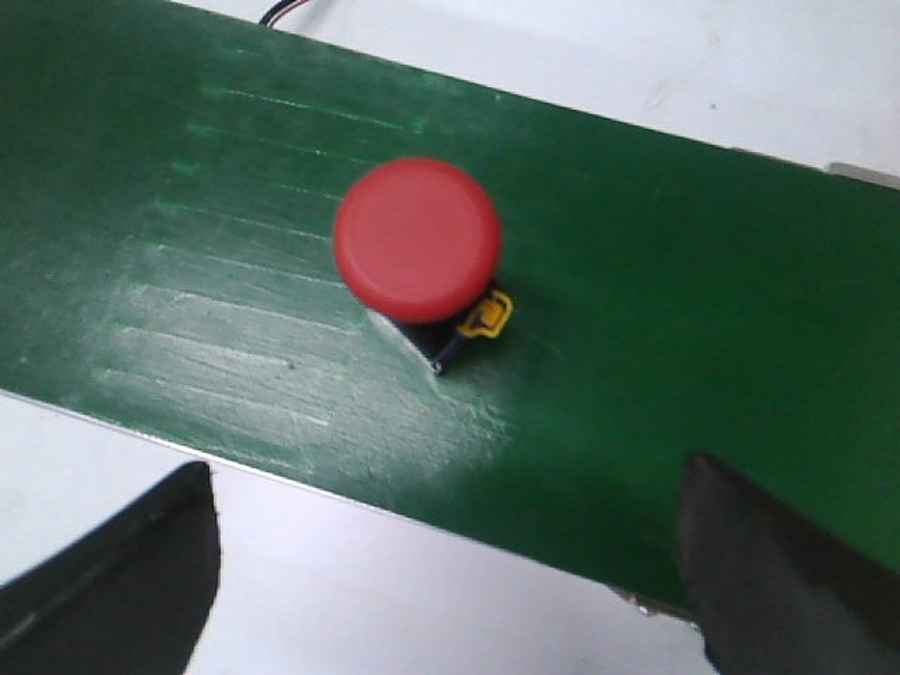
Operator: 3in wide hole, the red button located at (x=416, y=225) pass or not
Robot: yes
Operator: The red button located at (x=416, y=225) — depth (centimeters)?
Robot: 15.8
